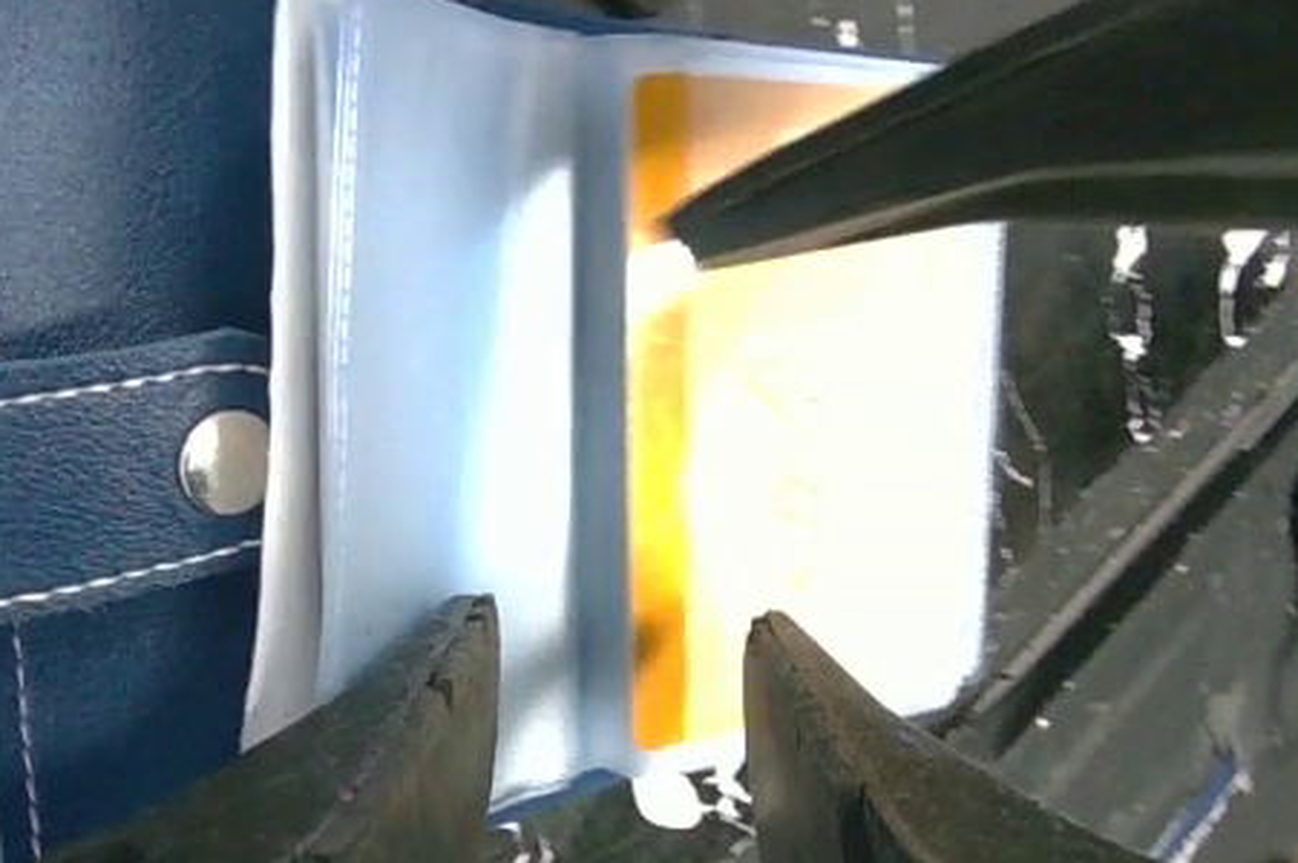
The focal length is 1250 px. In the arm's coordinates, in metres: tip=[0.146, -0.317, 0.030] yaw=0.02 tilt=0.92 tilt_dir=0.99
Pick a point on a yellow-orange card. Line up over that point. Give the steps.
Yellow-orange card: at (813, 372)
Spot straight below the gripper: (574, 619)
Gap right in the image ~ 0.034 m
Gap up in the image ~ 0.030 m
Image right, in the arm's axes = (cos(yaw), sin(yaw)) = (cos(0.02), sin(0.02)) = (1.000, 0.020)
Image up, in the arm's axes = (-sin(yaw), cos(yaw)) = (-0.020, 1.000)
Move = gap right * image right + gap up * image up = 0.034 * (1.000, 0.020) + 0.030 * (-0.020, 1.000) = (0.033, 0.031) m
Goal = tip + move = (0.146, -0.317) + (0.033, 0.031) = (0.179, -0.286) m
Distance to move = sqrt(0.033**2 + 0.031**2) = 0.045 m
Lined up to begin with (within 0.02 m)? 0.045 >= 0.02, so no
